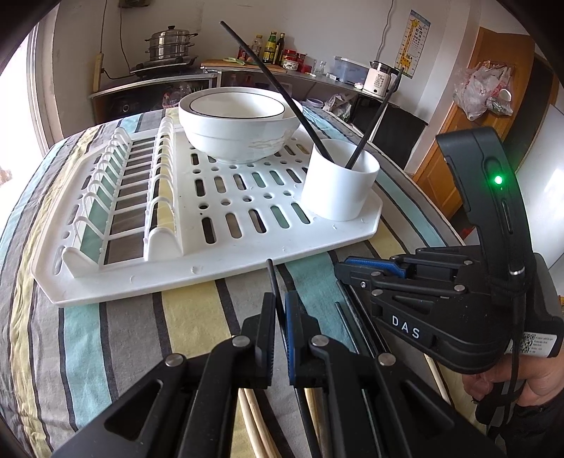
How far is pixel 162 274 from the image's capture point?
0.14 m

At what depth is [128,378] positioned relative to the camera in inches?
3.87

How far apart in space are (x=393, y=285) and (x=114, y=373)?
197mm

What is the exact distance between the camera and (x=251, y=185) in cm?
23.2

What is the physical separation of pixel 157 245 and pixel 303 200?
0.15 metres

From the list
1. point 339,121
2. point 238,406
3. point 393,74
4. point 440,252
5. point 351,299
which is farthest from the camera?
point 393,74

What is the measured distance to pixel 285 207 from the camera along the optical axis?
0.711ft

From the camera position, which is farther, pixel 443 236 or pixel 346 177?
pixel 443 236

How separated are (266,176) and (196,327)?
0.18 metres

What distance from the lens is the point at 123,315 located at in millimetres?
125

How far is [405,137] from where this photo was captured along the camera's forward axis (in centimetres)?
150.1

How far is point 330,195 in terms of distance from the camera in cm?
19.2

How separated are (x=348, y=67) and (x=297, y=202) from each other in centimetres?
141.6

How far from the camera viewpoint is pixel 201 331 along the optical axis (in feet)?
0.44

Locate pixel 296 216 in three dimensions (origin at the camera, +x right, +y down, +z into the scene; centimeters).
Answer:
(1.8, -2.5, 20.9)

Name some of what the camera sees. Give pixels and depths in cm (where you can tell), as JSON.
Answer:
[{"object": "white drying rack", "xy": [211, 267], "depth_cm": 15.5}, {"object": "white bowl", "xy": [239, 123], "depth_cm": 18.0}, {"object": "black chopstick", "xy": [272, 278]}]

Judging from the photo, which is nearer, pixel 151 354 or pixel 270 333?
pixel 270 333

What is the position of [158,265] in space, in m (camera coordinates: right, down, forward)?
(-0.091, 0.018, 0.147)
